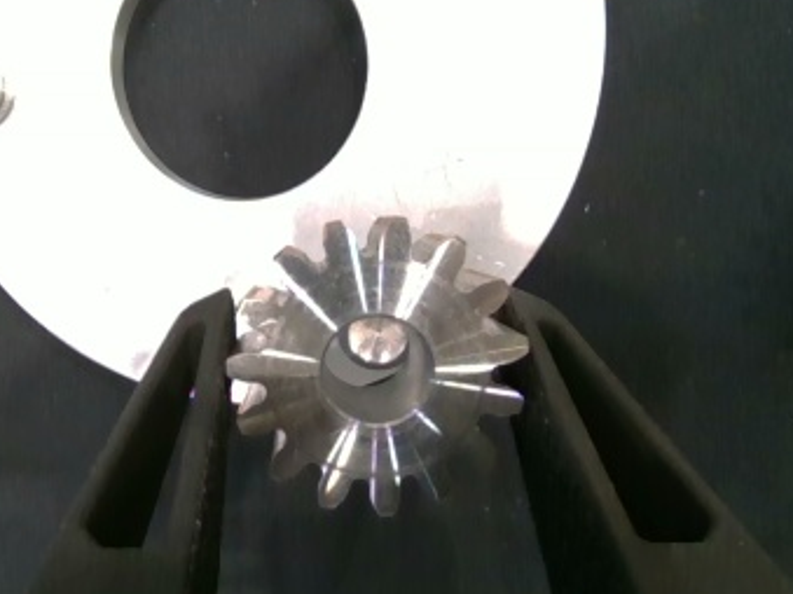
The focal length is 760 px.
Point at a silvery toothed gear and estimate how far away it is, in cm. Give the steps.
Location: (373, 347)
Edges: (271, 466), (464, 262)
Span in pixels = √((464 − 271)² + (466 − 262)²) = 281 px
Real span ≈ 3.9 cm
Distance from the camera = focal length × real span / span in pixels = 760 × 3.9 / 281 = 10.5 cm
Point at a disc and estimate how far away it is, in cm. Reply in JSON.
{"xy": [104, 242], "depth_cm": 16.2}
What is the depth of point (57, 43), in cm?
15.1
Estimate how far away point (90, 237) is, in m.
0.162
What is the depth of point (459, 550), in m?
0.177
